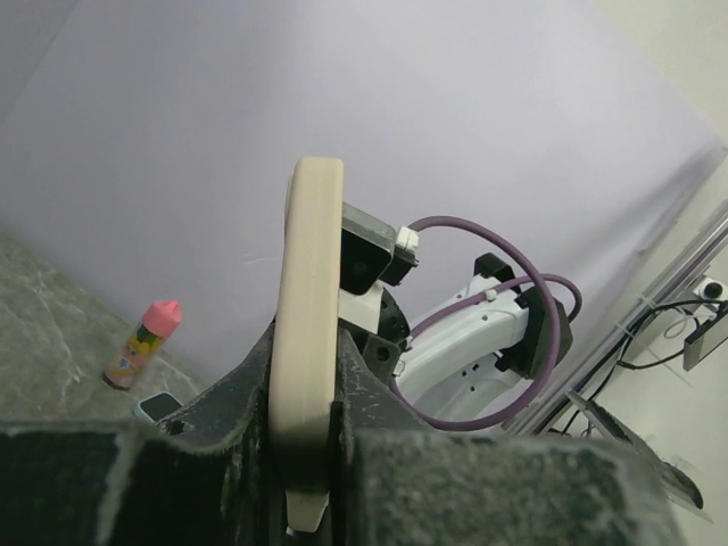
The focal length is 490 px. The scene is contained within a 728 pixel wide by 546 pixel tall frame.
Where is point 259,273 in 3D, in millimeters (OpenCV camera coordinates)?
(-175, 1, 813)

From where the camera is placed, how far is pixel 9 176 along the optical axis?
77.7 cm

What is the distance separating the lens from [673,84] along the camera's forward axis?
2.786ft

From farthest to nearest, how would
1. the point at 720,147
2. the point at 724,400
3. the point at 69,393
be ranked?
the point at 724,400, the point at 720,147, the point at 69,393

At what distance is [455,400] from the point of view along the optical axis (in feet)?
1.705

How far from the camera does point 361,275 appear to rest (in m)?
0.282

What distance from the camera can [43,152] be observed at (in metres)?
0.771

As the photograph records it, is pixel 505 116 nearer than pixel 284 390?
No

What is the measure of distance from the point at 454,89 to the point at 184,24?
43.4 centimetres

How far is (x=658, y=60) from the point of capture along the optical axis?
2.760 feet

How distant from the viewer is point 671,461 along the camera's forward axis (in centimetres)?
111.5

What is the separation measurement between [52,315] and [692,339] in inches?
34.84

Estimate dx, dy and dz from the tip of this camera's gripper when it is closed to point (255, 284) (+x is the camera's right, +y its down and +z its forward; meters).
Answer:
(-0.167, 0.002, 0.668)

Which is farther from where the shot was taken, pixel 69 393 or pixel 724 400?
pixel 724 400

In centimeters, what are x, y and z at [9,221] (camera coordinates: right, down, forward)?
(-60.1, -8.8, 78.9)

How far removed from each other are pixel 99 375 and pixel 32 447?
67.0cm

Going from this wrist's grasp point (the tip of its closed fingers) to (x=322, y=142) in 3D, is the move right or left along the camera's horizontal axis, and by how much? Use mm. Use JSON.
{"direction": "left", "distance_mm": 51}

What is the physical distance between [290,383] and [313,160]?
0.059m

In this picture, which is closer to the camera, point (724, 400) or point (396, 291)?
point (396, 291)

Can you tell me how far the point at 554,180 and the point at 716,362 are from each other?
1.908 ft

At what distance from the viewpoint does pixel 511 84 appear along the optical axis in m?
0.794

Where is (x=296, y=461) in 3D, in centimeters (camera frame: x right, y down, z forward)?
(-0.6, 1.6, 4.2)

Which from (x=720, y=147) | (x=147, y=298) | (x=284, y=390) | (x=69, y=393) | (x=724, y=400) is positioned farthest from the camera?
(x=724, y=400)

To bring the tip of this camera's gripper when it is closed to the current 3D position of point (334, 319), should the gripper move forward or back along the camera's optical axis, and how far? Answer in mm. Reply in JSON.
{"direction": "back", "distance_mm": 51}

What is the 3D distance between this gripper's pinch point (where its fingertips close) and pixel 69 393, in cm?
52.9

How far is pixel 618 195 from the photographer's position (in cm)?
85.8

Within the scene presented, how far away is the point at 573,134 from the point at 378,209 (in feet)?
1.125
